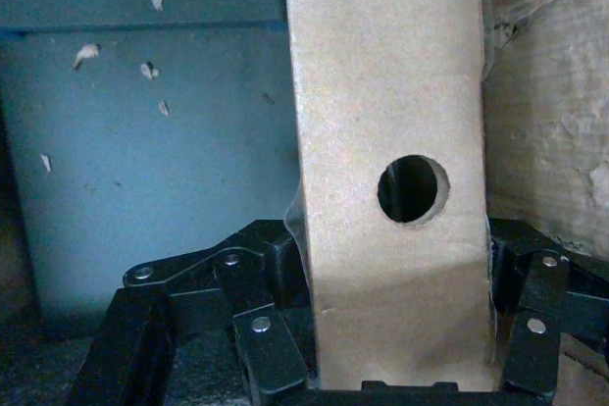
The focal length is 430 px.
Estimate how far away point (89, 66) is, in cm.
23.9
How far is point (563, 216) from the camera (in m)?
0.127
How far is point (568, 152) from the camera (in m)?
0.120
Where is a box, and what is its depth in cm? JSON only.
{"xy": [391, 96], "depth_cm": 11.4}
